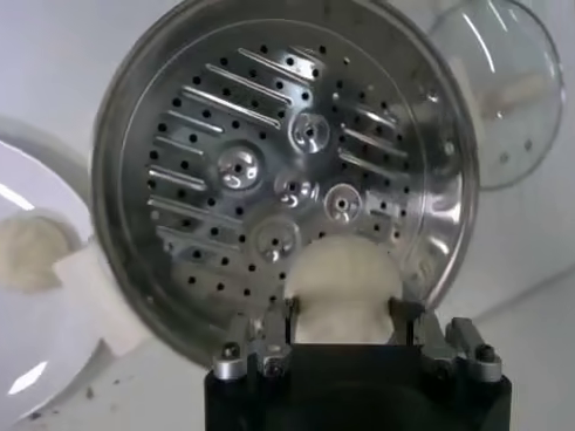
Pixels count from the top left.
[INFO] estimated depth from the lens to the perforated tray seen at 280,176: 0.343 m
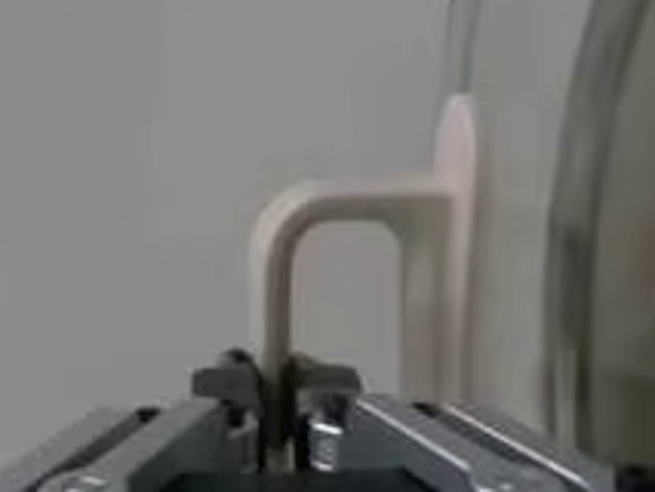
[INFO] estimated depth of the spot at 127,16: 0.528 m
